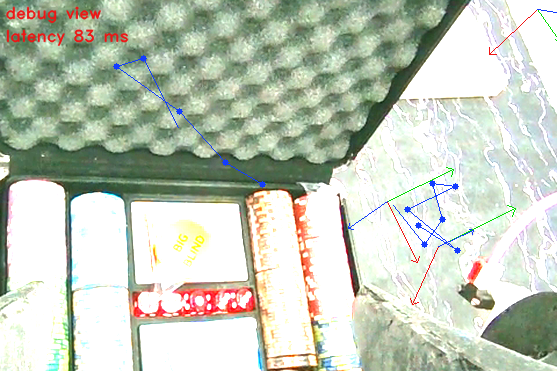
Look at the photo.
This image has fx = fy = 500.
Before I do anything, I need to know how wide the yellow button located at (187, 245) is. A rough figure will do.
5 centimetres

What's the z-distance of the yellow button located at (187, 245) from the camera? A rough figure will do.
39 centimetres

